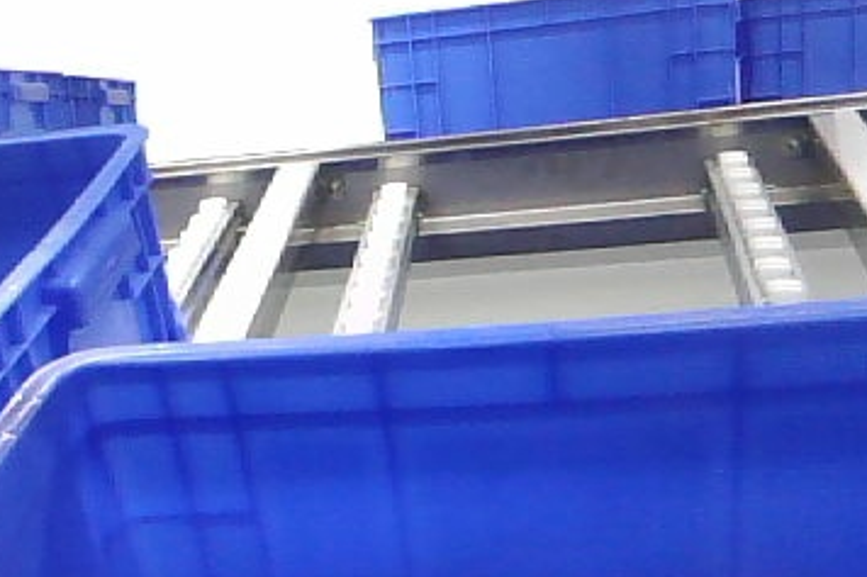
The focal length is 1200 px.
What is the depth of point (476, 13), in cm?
144.1
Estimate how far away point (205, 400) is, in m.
0.50
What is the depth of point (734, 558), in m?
0.51
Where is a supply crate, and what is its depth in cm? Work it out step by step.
Position in the image: (617, 52)
Endpoints: (381, 82), (734, 38)
Size in pixels = √((734 - 381)² + (82 - 38)²) = 356 px
Actual size ≈ 41.6 cm
Depth = focal length × actual size / size in pixels = 1200 × 41.6 / 356 = 140.2 cm
